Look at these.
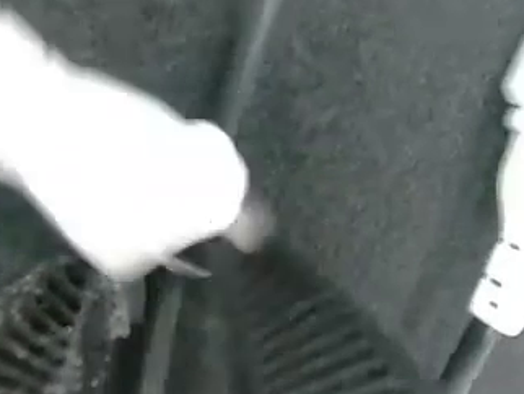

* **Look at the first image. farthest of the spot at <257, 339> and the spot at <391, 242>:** The spot at <391, 242>.
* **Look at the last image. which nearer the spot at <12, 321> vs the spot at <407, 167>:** The spot at <12, 321>.
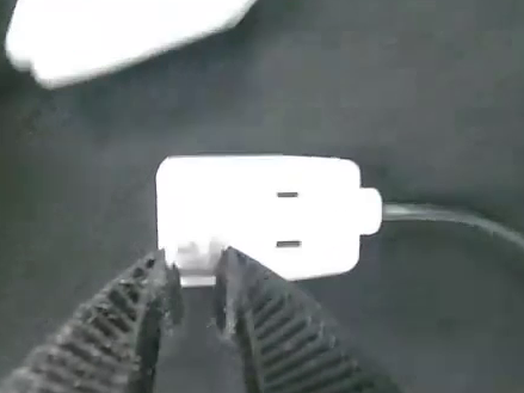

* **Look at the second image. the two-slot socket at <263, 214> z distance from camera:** 5.3 inches.
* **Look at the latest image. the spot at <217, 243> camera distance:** 5.3 inches.
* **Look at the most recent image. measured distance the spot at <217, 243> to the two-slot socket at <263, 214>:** 0.5 inches.
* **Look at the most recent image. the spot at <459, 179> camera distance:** 6.2 inches.
